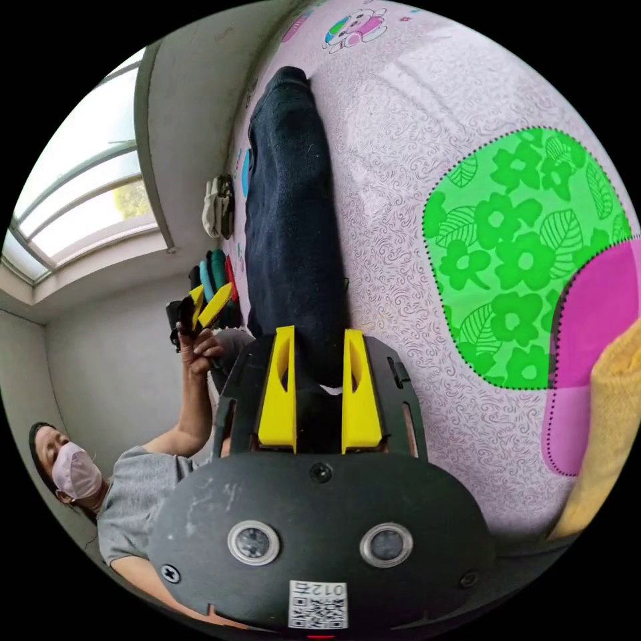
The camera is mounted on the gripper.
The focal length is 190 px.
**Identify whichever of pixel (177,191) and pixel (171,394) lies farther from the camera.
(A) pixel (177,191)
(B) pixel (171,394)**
(B)

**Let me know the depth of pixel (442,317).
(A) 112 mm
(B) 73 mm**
(A)

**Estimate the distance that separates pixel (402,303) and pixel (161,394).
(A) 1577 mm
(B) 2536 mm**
(B)

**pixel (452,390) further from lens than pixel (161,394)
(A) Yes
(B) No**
(B)

